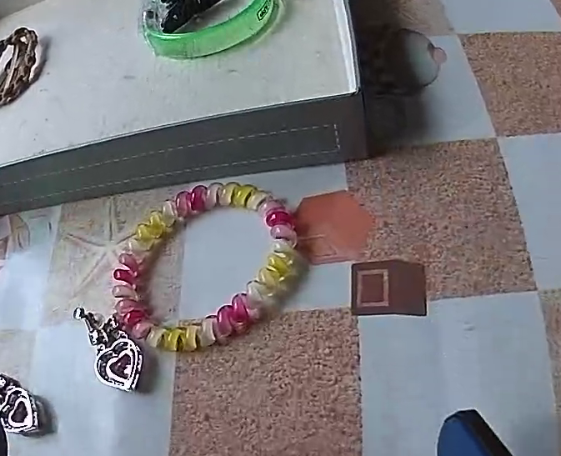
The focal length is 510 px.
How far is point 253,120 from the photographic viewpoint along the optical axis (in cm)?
18.0

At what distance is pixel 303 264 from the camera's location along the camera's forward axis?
182 mm

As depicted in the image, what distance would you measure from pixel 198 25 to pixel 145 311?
0.530ft

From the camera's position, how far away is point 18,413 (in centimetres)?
16.9

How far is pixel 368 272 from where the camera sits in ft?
0.578

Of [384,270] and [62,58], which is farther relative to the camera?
[62,58]

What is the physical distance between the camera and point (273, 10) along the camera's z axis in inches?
10.12

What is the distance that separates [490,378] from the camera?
14.9 centimetres

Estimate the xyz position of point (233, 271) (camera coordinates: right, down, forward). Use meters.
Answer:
(-0.017, 0.016, 0.187)

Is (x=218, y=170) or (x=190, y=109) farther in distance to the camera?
(x=190, y=109)

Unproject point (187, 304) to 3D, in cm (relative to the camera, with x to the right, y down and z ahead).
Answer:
(-3.4, 2.8, 18.4)

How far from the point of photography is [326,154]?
0.196 metres

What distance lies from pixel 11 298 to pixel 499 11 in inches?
10.81

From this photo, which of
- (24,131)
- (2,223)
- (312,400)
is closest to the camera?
(312,400)

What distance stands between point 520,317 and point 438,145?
76 millimetres

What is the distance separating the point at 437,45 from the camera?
226 millimetres

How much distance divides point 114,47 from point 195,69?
2.54 inches

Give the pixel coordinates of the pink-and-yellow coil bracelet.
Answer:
(210, 265)
